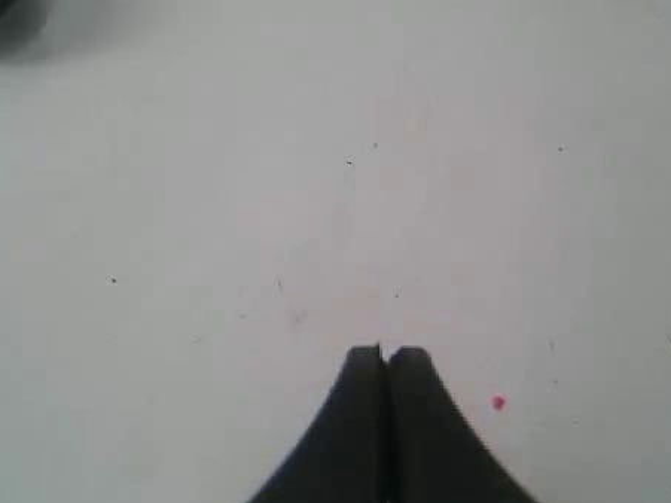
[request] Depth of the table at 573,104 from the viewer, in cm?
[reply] About 32.8cm
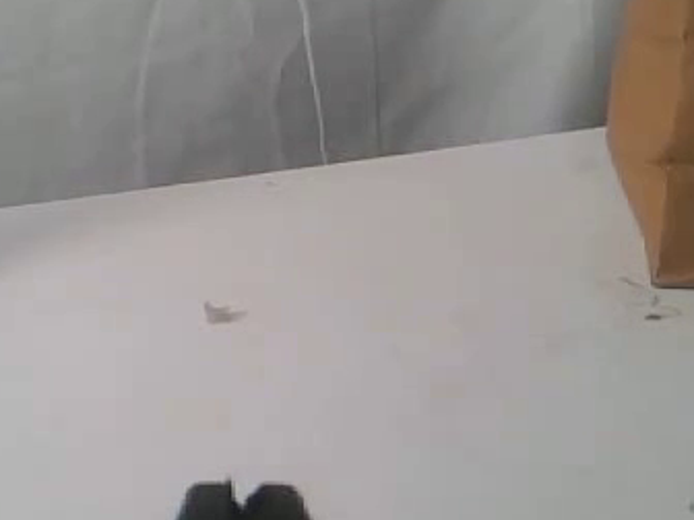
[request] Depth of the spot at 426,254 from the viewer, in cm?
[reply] About 63.6cm
